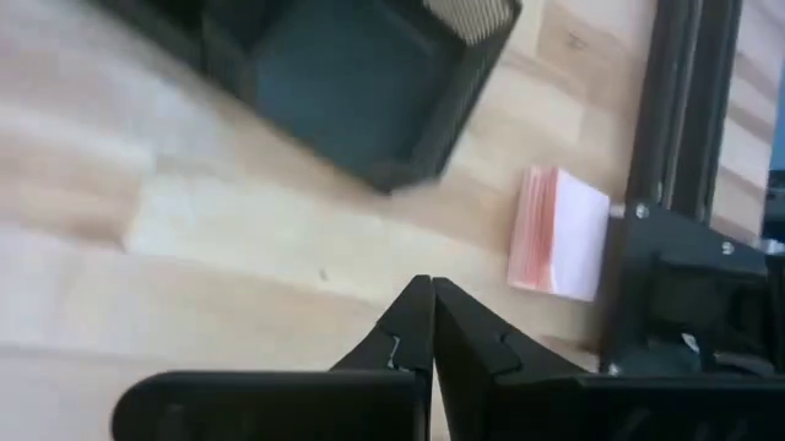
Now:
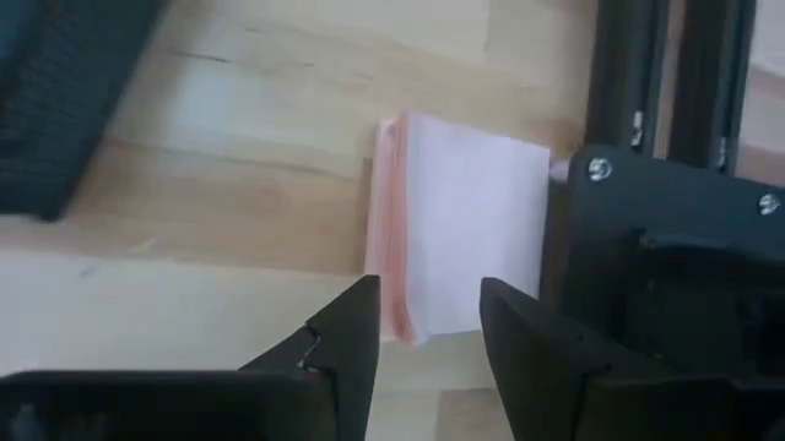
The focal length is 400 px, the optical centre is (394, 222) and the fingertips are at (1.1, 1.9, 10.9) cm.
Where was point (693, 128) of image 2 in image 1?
[687, 196]
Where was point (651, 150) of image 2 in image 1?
[667, 205]
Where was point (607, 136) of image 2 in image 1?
[644, 194]
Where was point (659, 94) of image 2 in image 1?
[671, 174]
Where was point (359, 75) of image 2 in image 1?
[519, 141]
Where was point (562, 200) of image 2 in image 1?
[621, 227]
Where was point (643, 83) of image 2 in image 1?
[663, 166]
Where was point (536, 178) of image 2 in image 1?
[605, 212]
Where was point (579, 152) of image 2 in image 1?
[631, 201]
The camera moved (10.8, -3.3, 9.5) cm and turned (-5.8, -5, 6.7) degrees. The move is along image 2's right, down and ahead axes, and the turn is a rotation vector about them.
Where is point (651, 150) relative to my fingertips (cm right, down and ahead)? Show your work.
Same point in image 1: (667, 205)
Lens distortion: small
Without the rotation = (667, 205) rotated by (5.8, 5, -6.7) degrees = (719, 125)
Shift in x = 719 - 651 = 68 px
Pixels from centre = 719 - 394 = 325 px
Depth = (focal length × move right - pixels from centre × move ahead) / shift = (400 × 10.8 - 325 × 9.5) / 68 = (4320 - 3087.5) / 68 = 1232.5 / 68 = 18.1 cm
Right of the camera ≈ 11.8 cm
Down from the camera ≈ -3.3 cm
Offset = (right, down, depth) - fingertips = (11.8, -3.3, 18.1) - (1.1, 1.9, 10.9) = (10.7, -5.2, 7.2) cm
Between the fingers? no
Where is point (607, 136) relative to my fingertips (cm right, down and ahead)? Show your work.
Same point in image 1: (644, 194)
Lens distortion: small
Without the rotation = (644, 194) rotated by (5.8, 5, -6.7) degrees = (692, 116)
Shift in x = 692 - 607 = 85 px
Pixels from centre = 692 - 394 = 298 px
Depth = (focal length × move right - pixels from centre × move ahead) / shift = (400 × 10.8 - 298 × 9.5) / 85 = (4320 - 2831) / 85 = 1489 / 85 = 17.5 cm
Right of the camera = (x - centre x) × depth / focal length = (607 - 394) × 17.5 / 400 = 9.3 cm
Down from the camera = (y - centre y) × depth / focal length = (136 - 222) × 17.5 / 400 = -3.8 cm
Offset = (right, down, depth) - fingertips = (9.3, -3.8, 17.5) - (1.1, 1.9, 10.9) = (8.2, -5.7, 6.6) cm
Between the fingers? no
